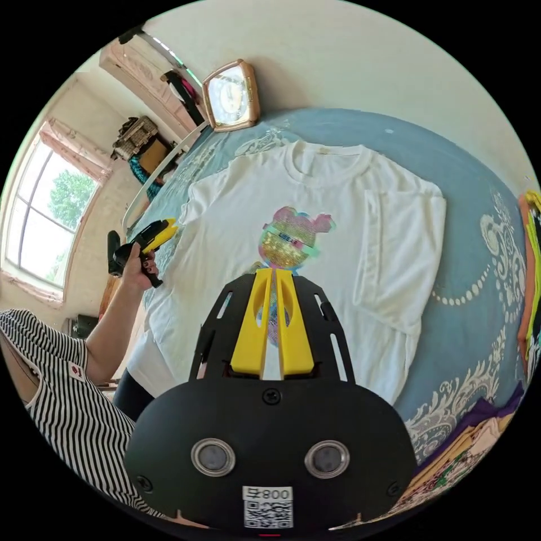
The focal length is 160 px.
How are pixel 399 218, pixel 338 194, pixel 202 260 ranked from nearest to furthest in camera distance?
pixel 399 218 < pixel 338 194 < pixel 202 260

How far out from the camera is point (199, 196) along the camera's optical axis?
2.073 feet

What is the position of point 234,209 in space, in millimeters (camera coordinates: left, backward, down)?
(129, -511, -231)

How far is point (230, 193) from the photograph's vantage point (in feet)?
1.797

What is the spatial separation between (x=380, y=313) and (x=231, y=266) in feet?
1.280

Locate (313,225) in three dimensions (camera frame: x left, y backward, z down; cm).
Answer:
(-10.4, -38.0, -12.7)

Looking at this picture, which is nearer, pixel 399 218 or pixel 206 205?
pixel 399 218

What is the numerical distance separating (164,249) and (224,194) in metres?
0.379

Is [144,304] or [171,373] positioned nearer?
[171,373]

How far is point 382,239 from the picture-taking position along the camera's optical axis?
30.2 cm

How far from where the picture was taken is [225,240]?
1.588ft

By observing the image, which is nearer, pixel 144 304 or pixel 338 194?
pixel 338 194

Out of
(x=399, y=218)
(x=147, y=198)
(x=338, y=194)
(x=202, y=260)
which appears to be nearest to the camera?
(x=399, y=218)

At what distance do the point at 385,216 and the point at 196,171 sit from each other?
99.5 cm

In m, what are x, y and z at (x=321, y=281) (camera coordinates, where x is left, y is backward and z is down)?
(-0.107, -0.335, 0.011)

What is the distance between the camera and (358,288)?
30.0 cm

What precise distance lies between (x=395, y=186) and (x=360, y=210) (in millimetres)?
143

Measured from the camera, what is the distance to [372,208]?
1.073 ft

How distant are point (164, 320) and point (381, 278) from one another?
671 millimetres

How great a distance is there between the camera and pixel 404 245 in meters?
0.277

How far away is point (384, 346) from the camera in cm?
24.8

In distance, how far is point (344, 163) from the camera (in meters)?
0.386

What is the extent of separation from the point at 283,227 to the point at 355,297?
25.3cm
